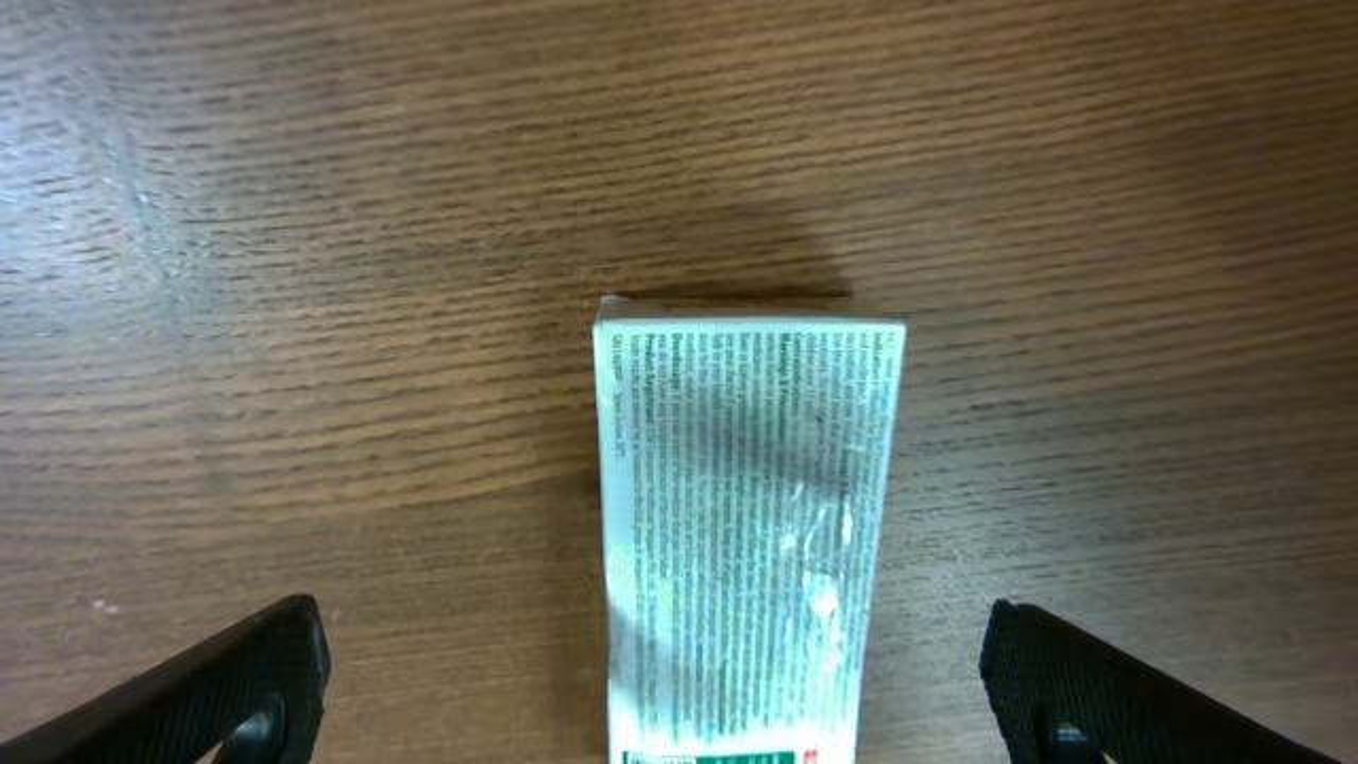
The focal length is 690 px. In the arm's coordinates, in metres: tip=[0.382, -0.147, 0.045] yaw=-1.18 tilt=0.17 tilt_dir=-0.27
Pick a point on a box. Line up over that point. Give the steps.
Box: pixel (741, 529)
Spot straight below the gripper: (657, 540)
Error right in the picture ≈ 0.015 m
Error up in the picture ≈ 0.002 m
Picture right, in the arm's axes = (cos(yaw), sin(yaw)) = (cos(-1.18), sin(-1.18)) = (0.381, -0.925)
Picture up, in the arm's axes = (-sin(yaw), cos(yaw)) = (0.925, 0.381)
Move = error right · picture right + error up · picture up = 0.015 · (0.381, -0.925) + 0.002 · (0.925, 0.381) = (0.008, -0.013) m
Goal = tip + move = (0.382, -0.147) + (0.008, -0.013) = (0.390, -0.160) m
Length of the move = √(0.008² + (-0.013)²) = 0.015 m
Already lined up (within 0.02 m)? 0.015 < 0.02, so yes
